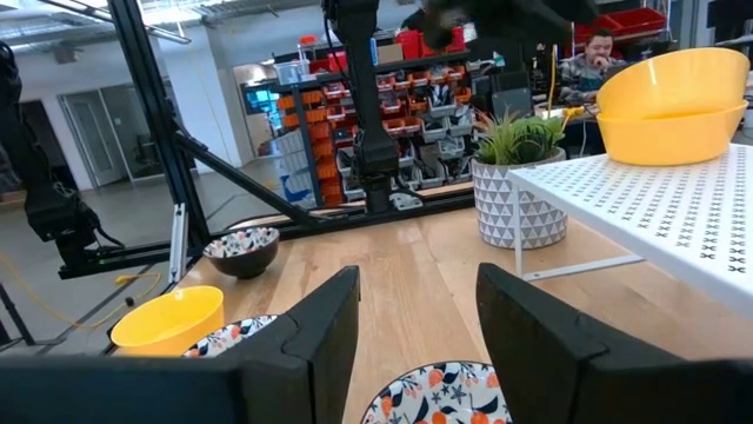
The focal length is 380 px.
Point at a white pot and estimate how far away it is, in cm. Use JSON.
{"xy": [542, 218], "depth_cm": 52.1}
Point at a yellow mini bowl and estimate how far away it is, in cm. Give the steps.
Position in the image: (684, 140)
Edge pixels: (672, 118), (676, 164)
Span in the image = sqrt((676 - 672)^2 + (164 - 118)^2) = 46 px
Actual span ≈ 4.3 cm
Distance from the camera = focal length * actual span / span in the image = 380 * 4.3 / 46 = 35.5 cm
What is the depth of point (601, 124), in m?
0.392
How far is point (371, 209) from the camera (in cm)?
75.8
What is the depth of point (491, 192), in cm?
53.6
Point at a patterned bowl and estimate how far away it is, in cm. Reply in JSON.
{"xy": [445, 393], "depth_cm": 26.7}
